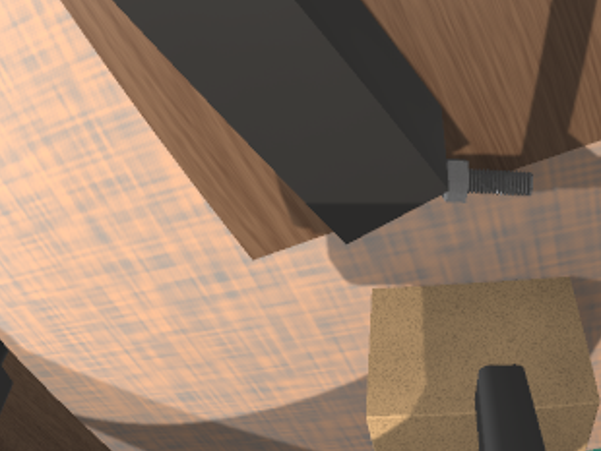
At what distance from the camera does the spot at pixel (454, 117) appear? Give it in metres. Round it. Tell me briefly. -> I'd estimate 0.27 m.
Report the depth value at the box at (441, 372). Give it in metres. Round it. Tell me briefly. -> Somewhere near 0.29 m.
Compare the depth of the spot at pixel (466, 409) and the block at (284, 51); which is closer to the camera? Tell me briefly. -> The block at (284, 51).
